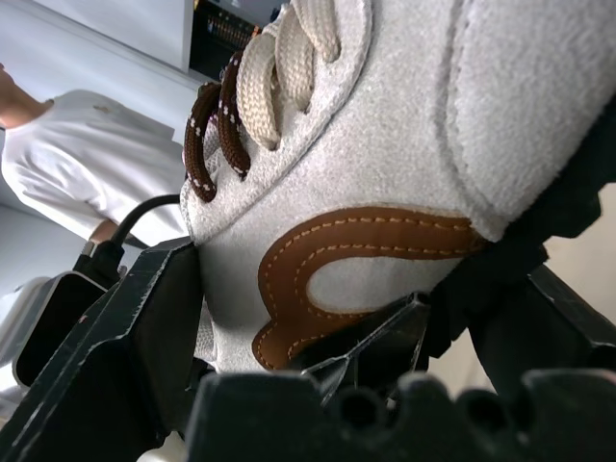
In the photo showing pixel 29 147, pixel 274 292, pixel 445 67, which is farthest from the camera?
pixel 29 147

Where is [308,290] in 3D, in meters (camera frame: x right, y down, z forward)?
(0.001, 0.013, 0.080)

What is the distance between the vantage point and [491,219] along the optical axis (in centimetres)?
6.3

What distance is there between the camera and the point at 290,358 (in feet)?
0.297

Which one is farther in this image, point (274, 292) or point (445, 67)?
point (274, 292)

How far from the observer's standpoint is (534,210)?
2.49 inches

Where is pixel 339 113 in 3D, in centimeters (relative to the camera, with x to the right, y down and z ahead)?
(0.6, -2.0, 6.6)

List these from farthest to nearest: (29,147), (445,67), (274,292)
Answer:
(29,147) > (274,292) > (445,67)

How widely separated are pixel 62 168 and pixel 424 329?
41.06 inches

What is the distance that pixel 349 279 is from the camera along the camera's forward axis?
75 millimetres

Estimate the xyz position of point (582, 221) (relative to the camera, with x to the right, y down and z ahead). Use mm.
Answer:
(46, -1, 62)

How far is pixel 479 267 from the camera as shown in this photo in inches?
2.80

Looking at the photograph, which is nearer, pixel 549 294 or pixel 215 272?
pixel 549 294

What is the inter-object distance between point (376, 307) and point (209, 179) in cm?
4.6

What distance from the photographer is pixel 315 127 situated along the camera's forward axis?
68mm

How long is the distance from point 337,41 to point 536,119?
0.034m

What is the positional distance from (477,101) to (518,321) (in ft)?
0.135

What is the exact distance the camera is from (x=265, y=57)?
0.076 metres

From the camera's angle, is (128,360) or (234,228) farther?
(234,228)

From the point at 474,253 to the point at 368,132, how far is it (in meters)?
0.029

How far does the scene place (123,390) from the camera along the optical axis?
6.0cm

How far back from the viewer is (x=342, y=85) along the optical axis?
2.55 inches
